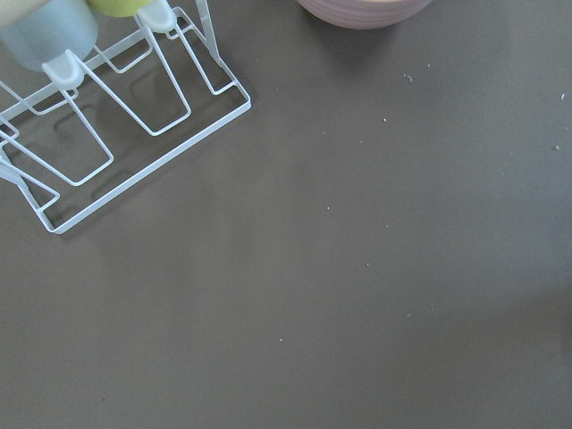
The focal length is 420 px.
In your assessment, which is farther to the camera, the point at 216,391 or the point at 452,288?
the point at 452,288

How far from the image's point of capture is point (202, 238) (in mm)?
398

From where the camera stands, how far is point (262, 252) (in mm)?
397

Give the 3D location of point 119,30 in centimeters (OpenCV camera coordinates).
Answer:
(-17.5, -19.5, 43.3)

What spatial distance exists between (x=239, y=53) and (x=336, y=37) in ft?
0.342

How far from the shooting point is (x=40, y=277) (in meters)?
0.385

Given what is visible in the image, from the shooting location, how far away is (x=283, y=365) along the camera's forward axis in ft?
1.240

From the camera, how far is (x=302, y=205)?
1.336ft

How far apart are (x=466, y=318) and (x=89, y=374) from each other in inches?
13.75

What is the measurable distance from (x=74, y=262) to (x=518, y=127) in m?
0.462

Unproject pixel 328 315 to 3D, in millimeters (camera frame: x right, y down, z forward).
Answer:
(39, 92, 388)

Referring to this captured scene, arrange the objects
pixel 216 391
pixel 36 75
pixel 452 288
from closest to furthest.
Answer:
1. pixel 216 391
2. pixel 452 288
3. pixel 36 75

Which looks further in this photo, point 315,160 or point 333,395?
point 315,160

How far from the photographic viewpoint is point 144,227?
0.397m

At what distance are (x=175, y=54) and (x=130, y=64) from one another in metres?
0.046

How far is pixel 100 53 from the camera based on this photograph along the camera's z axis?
40.9cm

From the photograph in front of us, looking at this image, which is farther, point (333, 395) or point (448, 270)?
point (448, 270)

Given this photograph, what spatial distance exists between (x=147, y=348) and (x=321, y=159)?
24.2 cm

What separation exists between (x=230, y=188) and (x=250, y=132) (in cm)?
6.1

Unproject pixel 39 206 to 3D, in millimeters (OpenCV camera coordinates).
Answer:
(-236, -10, 396)

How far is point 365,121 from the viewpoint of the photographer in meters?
0.426

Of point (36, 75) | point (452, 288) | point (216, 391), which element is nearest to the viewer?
point (216, 391)

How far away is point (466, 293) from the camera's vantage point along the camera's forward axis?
0.397m
